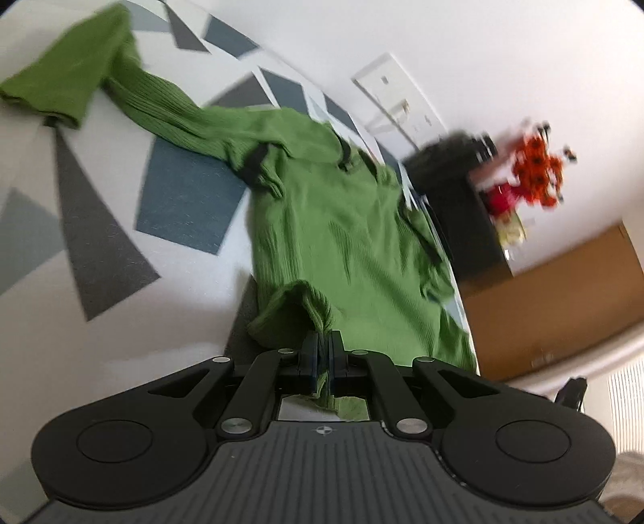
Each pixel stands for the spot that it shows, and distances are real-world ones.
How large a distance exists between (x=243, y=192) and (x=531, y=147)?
0.811 meters

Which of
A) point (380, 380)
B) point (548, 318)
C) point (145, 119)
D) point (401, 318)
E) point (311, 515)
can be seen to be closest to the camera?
point (311, 515)

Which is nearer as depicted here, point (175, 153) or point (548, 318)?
point (175, 153)

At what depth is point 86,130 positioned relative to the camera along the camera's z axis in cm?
14.1

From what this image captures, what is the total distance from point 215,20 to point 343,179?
348 millimetres

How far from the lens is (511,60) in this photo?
0.462 m

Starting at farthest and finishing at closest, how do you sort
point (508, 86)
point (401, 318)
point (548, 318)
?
point (548, 318) → point (508, 86) → point (401, 318)

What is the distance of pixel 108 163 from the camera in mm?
151

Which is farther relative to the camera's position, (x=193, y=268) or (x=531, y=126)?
(x=531, y=126)

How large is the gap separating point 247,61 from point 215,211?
29.5 centimetres

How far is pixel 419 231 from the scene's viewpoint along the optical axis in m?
0.508

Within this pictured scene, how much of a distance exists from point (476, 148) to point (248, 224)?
0.647 metres

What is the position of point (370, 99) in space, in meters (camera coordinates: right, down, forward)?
(0.101, -0.352, 0.561)

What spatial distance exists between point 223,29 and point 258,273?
415 mm

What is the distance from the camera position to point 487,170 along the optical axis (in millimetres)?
817

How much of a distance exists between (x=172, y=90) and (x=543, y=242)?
2104mm

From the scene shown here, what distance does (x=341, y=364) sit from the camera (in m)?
0.103

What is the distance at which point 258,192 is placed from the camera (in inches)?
10.16

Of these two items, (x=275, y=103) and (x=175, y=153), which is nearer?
(x=175, y=153)

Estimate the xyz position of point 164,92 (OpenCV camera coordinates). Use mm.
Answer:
(-118, -129, 174)

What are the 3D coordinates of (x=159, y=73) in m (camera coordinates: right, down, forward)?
(-0.156, -0.185, 0.213)

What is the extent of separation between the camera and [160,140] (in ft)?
0.636

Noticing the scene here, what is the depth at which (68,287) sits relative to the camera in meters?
0.110
